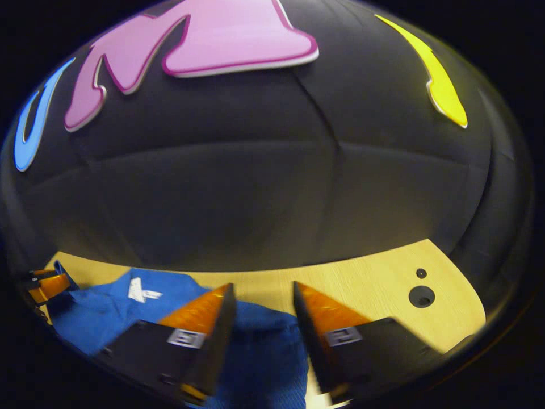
Q: How much further from the camera does the spot at (336, 232) appear to be than the spot at (305, 120)?
A: 94 millimeters
Q: I need the actual distance from the white label located at (141, 292) to the spot at (336, 232), not the on-screen one.
A: 341 millimeters
Q: Calculate the distance from the spot at (342, 285) to the spot at (243, 125).
A: 283 millimeters
Q: Which is further into the scene, the spot at (147, 155) or the white label located at (141, 292)?
A: The white label located at (141, 292)
Q: Tell me if the spot at (403, 250) is beyond 680 millimeters from the camera.
A: No
Q: Please estimate how far the spot at (403, 250) lies from the spot at (305, 120).
A: 346 millimeters
Q: The spot at (254, 204) to the spot at (147, 155), how far?
A: 147 millimeters
Q: Which is nearer to us in this shot, the spot at (243, 125) or the spot at (342, 285)?
A: The spot at (243, 125)
